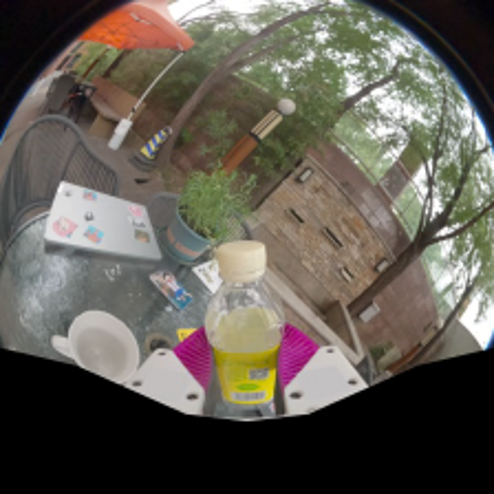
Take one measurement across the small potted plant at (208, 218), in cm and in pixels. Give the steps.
Real size ≈ 25.4 cm
Edges: (193, 259), (226, 172)
Size in pixels = √((226 − 193)² + (259 − 172)²) = 93 px
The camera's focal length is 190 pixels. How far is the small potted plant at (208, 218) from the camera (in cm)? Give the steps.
Depth = focal length × real size / size in pixels = 190 × 25.4 / 93 = 51.9 cm
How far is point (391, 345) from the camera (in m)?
3.532
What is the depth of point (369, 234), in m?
3.182
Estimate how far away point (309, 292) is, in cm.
363.2
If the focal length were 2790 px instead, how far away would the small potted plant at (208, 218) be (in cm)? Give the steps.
Depth = focal length × real size / size in pixels = 2790 × 25.4 / 93 = 762.0 cm
